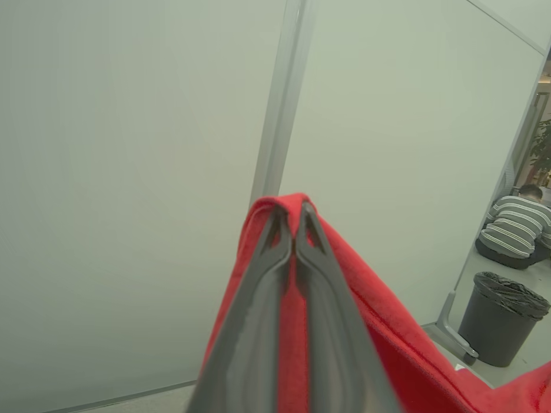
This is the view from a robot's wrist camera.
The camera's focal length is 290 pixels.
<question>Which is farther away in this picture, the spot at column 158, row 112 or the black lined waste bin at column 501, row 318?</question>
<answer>The black lined waste bin at column 501, row 318 sits farther back.</answer>
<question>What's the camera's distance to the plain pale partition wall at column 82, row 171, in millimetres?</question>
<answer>Approximately 515 millimetres.</answer>
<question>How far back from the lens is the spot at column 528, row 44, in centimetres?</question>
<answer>Maybe 96.7 centimetres.</answer>
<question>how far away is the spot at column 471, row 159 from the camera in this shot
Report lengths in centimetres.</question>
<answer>The spot at column 471, row 159 sits about 103.4 centimetres away.</answer>
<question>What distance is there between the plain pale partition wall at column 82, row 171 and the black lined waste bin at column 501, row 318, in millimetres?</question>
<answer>It comes to 1520 millimetres.</answer>
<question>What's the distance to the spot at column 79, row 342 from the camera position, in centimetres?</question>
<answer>The camera is 62.0 centimetres from the spot at column 79, row 342.</answer>
